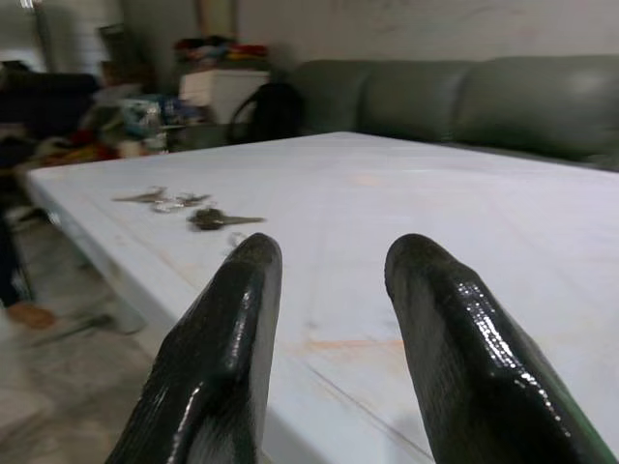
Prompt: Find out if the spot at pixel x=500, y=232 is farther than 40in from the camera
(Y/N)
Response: N

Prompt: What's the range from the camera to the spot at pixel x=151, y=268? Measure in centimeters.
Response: 31.8cm

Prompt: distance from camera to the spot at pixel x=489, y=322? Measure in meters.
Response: 0.063m

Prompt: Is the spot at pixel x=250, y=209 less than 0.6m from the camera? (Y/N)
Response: Y

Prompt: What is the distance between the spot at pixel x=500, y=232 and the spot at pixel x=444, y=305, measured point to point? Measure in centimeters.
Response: 37.5cm

